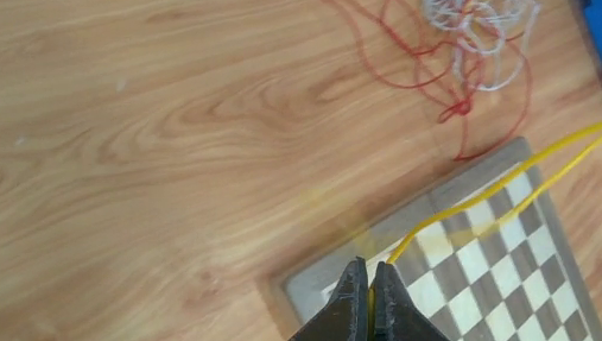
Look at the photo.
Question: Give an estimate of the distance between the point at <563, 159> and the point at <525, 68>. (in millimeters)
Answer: My estimate is 109 millimeters.

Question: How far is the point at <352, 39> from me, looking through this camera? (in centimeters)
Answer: That's 42.9 centimeters.

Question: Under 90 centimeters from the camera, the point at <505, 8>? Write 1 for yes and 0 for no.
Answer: 1

